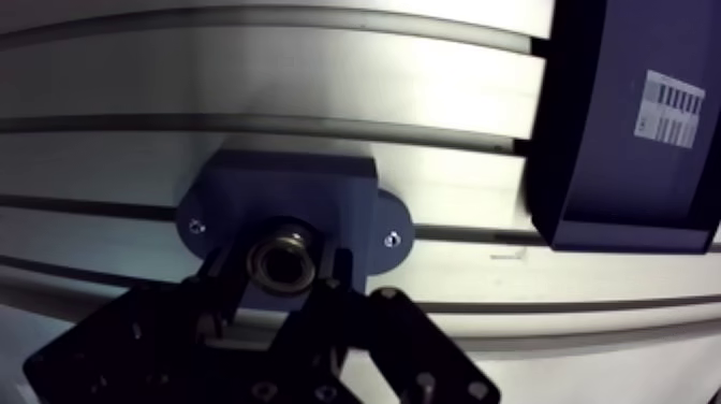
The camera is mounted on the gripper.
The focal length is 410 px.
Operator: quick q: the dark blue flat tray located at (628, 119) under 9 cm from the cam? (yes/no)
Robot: no
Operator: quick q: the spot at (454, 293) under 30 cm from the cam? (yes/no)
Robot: yes
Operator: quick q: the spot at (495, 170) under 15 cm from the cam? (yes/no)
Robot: no
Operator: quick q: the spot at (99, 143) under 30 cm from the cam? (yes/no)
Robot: yes
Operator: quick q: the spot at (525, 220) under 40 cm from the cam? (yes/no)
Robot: yes
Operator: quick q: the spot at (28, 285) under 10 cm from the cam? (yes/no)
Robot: no
